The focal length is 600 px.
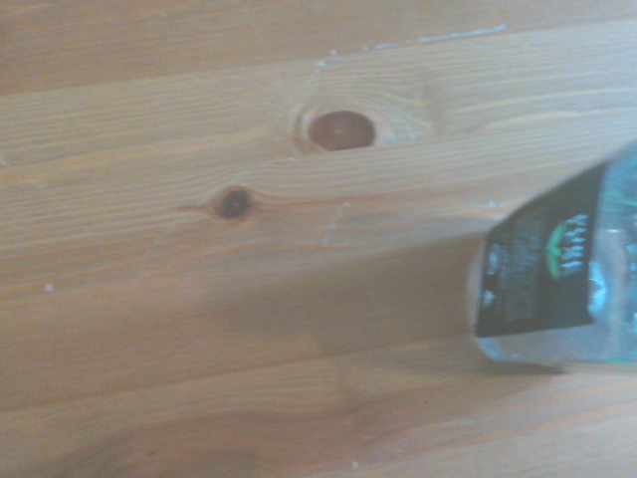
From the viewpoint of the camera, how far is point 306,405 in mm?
256

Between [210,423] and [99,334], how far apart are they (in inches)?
2.38

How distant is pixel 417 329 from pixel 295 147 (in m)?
0.099

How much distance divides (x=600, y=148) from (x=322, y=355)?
163mm

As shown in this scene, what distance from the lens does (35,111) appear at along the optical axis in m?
0.273

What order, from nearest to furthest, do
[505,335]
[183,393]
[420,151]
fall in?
[505,335] < [183,393] < [420,151]

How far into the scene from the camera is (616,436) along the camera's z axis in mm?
261

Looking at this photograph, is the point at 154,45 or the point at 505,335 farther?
the point at 154,45

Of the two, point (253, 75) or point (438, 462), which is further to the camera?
point (253, 75)

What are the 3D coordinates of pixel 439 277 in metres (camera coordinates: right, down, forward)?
(0.056, 0.014, 0.270)

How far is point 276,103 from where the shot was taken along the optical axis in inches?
11.06

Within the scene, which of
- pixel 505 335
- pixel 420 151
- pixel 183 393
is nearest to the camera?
pixel 505 335

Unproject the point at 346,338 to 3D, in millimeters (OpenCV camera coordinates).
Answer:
(14, 40, 263)

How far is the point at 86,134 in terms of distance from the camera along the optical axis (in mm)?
272

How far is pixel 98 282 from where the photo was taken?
0.260 metres

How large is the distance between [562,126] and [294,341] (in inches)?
6.36

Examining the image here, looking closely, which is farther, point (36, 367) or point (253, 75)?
point (253, 75)

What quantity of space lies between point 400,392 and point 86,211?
0.158m

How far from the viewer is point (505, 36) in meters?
0.294

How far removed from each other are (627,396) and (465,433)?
7.4 cm

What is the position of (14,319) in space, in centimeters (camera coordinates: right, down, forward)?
(-12.7, 3.1, 25.6)

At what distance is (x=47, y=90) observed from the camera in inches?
10.81

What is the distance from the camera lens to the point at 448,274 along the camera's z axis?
0.271 meters
